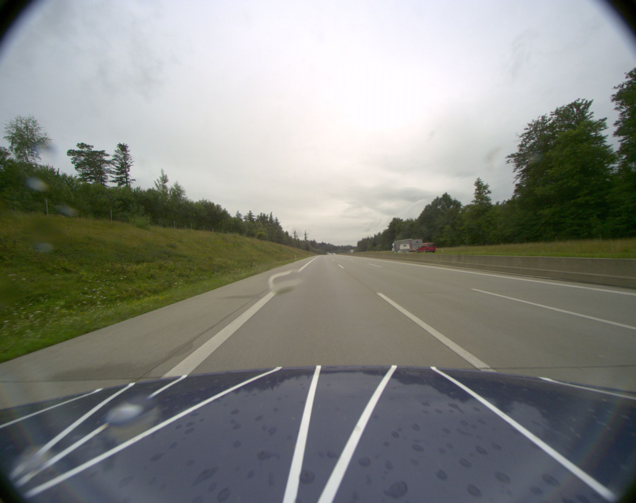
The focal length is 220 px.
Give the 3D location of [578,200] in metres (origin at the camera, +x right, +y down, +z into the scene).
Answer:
(46.25, -9.47, 39.80)

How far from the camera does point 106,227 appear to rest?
62.5ft

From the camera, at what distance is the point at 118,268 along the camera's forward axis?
1223cm

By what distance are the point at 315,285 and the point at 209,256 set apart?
16.7 metres

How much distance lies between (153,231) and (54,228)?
1037 cm

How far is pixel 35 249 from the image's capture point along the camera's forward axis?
35.3ft

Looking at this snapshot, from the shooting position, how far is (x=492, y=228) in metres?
61.1

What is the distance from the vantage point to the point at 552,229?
4544 cm

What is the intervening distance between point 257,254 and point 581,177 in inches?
2338

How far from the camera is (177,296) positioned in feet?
30.7

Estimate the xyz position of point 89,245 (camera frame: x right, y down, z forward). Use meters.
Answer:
(-13.85, -0.50, 13.46)

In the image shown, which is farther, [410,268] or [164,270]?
[410,268]

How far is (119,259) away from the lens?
13.2 m

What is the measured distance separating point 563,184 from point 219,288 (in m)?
61.4

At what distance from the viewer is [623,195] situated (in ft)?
115

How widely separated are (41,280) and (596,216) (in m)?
69.4

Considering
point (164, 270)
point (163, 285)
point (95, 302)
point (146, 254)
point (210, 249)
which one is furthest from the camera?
point (210, 249)

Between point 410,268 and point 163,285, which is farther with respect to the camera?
point 410,268

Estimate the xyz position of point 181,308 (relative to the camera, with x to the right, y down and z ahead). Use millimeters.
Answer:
(-4452, 1751, 7228)

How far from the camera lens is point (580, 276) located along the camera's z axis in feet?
30.3

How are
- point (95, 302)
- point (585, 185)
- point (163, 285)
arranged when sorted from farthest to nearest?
point (585, 185) > point (163, 285) > point (95, 302)

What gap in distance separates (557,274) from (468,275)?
11.5 ft
